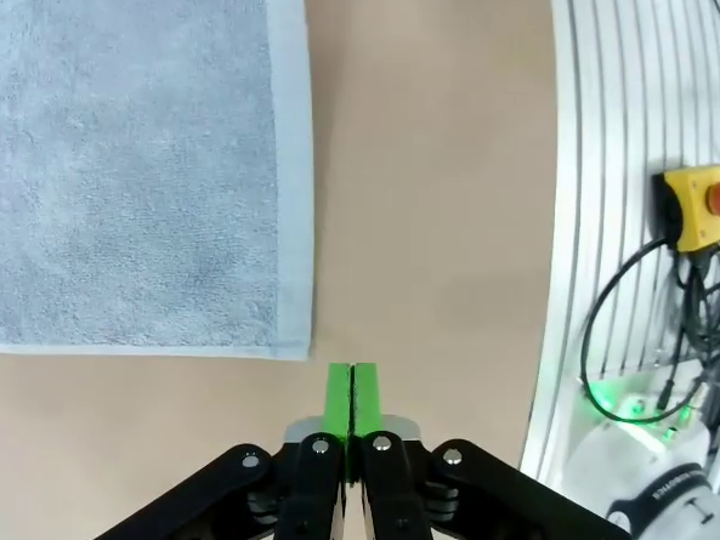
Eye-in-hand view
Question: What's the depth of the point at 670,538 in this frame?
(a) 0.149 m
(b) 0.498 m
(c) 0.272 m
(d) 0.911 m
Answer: (c) 0.272 m

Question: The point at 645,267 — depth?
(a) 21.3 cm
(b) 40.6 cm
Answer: (b) 40.6 cm

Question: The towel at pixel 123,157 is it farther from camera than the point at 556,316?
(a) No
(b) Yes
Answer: (a) No

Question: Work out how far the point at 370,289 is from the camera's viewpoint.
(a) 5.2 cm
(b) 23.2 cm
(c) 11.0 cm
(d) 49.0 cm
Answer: (b) 23.2 cm

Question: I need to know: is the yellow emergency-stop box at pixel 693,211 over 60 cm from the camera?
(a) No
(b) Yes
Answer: (a) No

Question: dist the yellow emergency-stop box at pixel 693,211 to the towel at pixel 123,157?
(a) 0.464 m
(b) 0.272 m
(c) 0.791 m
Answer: (a) 0.464 m

